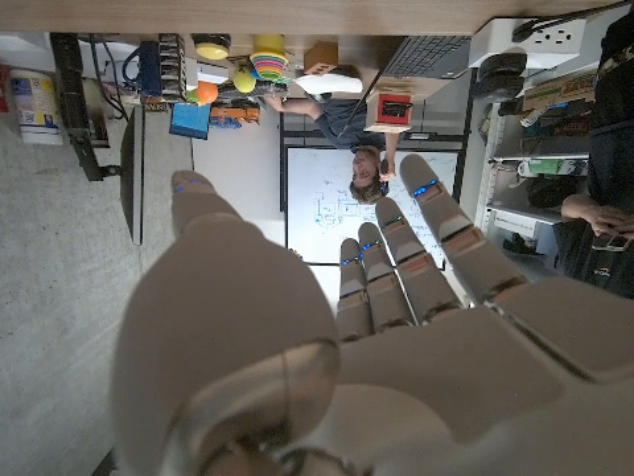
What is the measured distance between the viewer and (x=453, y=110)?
79.70 inches

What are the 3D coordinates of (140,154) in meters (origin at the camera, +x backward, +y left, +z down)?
(-0.860, 0.511, -0.222)

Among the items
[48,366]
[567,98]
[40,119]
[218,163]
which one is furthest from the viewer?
[218,163]

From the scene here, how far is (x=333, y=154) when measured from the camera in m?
2.03

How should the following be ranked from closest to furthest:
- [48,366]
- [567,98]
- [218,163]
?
1. [48,366]
2. [567,98]
3. [218,163]

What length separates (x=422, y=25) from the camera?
0.49 metres

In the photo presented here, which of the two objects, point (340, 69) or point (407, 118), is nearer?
point (340, 69)

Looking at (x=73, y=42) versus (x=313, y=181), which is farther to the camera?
(x=313, y=181)

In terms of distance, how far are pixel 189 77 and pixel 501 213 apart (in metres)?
2.04

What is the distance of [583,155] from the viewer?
4.519 ft

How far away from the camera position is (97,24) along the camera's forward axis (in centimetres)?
51.5

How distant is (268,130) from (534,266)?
1.96 meters

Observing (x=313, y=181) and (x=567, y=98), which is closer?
(x=567, y=98)

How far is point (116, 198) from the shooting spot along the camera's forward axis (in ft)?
4.89

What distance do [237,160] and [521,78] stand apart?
2102 mm

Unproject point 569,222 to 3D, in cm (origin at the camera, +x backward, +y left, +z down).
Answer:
(-122.4, -105.6, -5.6)

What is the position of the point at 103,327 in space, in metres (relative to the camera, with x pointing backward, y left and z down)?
(-1.400, 1.032, 0.399)

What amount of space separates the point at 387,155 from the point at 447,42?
2.590 feet

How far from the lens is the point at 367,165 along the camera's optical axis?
1689 millimetres

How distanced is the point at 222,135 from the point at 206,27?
6.234 ft

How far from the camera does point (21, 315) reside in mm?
1031

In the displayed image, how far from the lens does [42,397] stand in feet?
3.63

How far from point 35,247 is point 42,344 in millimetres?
342
